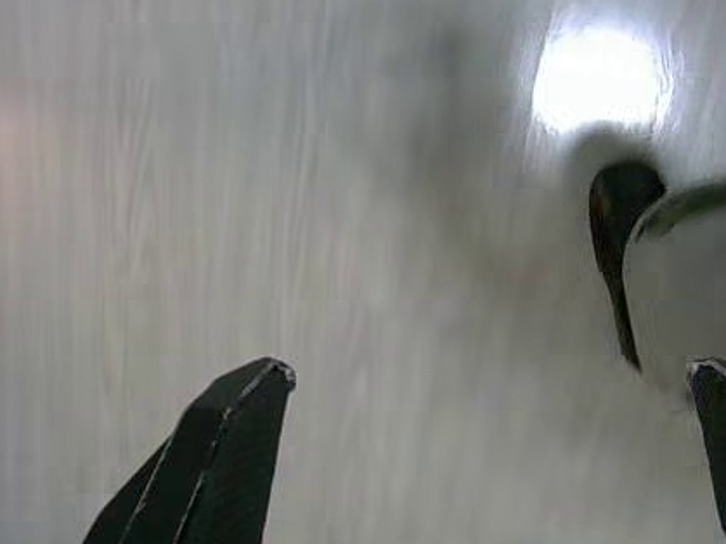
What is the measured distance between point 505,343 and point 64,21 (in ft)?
1.562

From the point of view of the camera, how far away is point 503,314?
2.035 ft

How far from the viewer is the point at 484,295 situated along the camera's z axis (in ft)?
2.034

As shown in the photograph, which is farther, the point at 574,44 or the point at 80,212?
the point at 80,212

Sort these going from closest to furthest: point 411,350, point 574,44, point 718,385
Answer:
point 718,385, point 574,44, point 411,350

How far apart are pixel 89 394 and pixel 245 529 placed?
2.247 feet

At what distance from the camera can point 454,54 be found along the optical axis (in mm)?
576

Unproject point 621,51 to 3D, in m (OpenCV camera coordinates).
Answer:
(0.208, -0.179, 0.550)

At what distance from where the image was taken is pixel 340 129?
0.610 m

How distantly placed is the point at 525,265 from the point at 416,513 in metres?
0.268

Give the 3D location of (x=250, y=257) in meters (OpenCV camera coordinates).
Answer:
(-0.100, -0.013, 0.653)

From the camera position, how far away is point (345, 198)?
2.045ft

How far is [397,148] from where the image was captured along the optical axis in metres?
0.605

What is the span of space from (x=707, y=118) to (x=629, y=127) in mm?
62

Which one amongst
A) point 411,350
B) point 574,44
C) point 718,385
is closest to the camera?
point 718,385

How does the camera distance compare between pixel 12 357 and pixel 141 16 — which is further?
pixel 12 357

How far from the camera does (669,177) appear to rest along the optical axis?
0.566 metres

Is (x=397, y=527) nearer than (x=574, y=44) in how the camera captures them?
No

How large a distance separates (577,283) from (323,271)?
226 mm

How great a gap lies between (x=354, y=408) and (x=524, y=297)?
19.2cm

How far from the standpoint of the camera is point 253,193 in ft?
2.094

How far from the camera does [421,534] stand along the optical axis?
0.690m

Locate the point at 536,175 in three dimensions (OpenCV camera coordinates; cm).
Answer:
(14.7, -8.2, 58.8)
